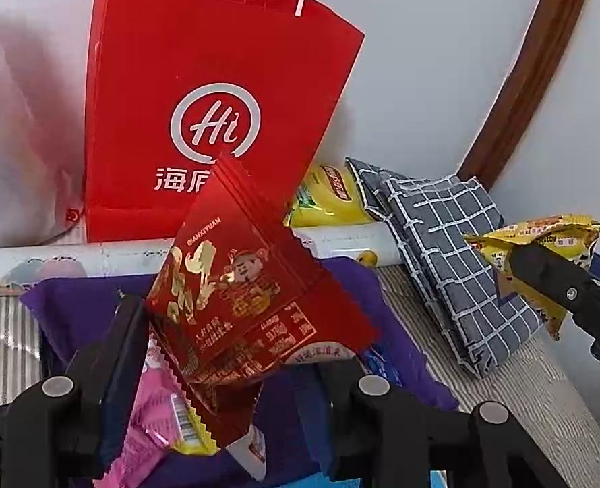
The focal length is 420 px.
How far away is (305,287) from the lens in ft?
0.257

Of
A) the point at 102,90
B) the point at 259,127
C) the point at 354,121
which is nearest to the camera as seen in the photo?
the point at 102,90

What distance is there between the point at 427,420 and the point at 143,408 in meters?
0.210

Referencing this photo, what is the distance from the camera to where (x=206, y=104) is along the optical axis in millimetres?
338

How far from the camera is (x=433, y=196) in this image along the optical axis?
0.617m

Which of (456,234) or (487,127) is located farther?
(487,127)

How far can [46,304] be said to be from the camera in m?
0.288

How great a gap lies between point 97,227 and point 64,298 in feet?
0.327

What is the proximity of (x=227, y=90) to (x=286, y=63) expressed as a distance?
5.7cm

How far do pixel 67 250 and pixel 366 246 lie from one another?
1.110ft

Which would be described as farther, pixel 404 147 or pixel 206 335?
pixel 404 147

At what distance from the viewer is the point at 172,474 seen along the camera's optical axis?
10.24 inches

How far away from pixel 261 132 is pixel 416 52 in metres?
0.303

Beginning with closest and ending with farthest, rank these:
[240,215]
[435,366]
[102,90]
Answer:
[240,215] < [102,90] < [435,366]

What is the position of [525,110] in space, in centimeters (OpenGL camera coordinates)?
(42.6, 22.5, -65.4)

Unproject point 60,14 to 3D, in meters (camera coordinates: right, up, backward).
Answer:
(-0.220, 0.218, -0.300)

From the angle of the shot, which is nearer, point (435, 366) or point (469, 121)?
point (435, 366)

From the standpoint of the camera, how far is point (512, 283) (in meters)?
0.189

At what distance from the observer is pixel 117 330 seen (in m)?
0.095

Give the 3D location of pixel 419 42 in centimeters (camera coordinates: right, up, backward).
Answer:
(18.0, 27.2, -51.9)

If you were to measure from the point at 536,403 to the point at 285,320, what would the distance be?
533 mm

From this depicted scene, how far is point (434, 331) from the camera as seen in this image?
49.1 centimetres

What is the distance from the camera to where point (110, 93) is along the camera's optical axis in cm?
29.2
